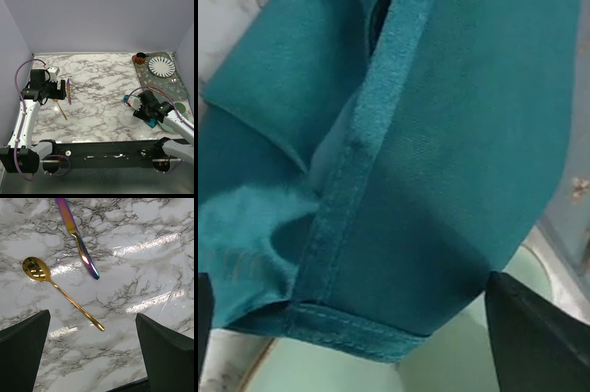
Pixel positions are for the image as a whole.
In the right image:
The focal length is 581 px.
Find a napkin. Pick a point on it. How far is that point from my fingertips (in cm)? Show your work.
Where the fingertips would meet: at (346, 286), depth: about 14.9 cm
Napkin: at (412, 103), depth: about 13.2 cm
Forward = object depth - fingertip depth = 13.2 - 14.9 = -1.7 cm
Right of the fingertips: about 1.6 cm
Down from the fingertips: about -4.4 cm
Total distance = sqrt(forward^2 + right^2 + down^2) = sqrt((-1.7)^2 + 1.6^2 + (-4.4)^2) = 5.0 cm
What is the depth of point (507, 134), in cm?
15.0
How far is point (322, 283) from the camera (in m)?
0.136
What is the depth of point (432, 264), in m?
0.145
